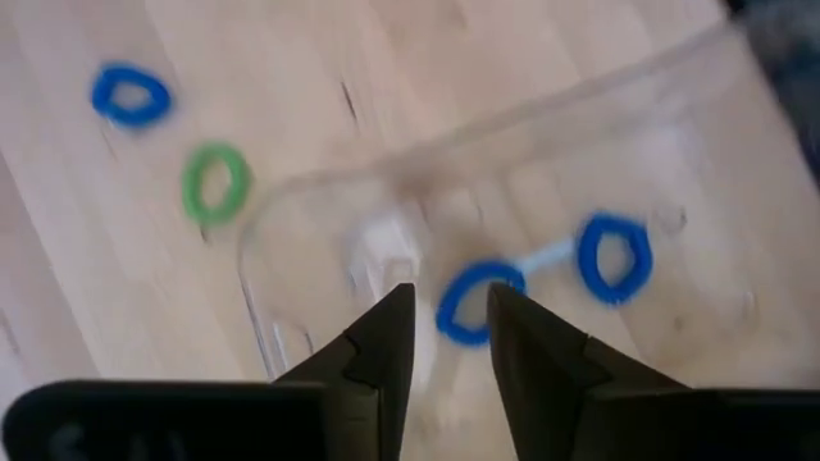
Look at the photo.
Does the blue keychain at (135, 117) lie on the left-hand or right-hand side of the gripper?
=> left
For pointing straight at the blue keychain at (135, 117), is the needed shift up or down in the camera frame?
=> up
What forward advance puts the fingertips level with the blue keychain at (135, 117), in cm? Digits only.
=> 19.8
